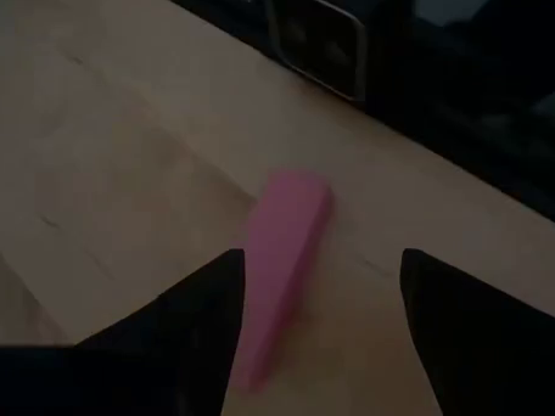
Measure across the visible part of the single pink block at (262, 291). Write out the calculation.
True span ≈ 8.2 cm
Opposite edges: (230, 383), (306, 172)
Apparent span = √((306 - 230)² + (383 - 172)²) = 224 px
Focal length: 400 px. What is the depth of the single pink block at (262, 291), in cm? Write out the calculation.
Depth = focal length × true span / apparent span = 400 × 8.2 / 224 = 14.6 cm
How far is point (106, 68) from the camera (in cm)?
20.9
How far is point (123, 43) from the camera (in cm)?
21.3
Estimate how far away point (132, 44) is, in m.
0.211
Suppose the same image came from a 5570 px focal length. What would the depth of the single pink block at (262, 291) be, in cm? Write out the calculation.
Depth = focal length × true span / apparent span = 5570 × 8.2 / 224 = 203.9 cm
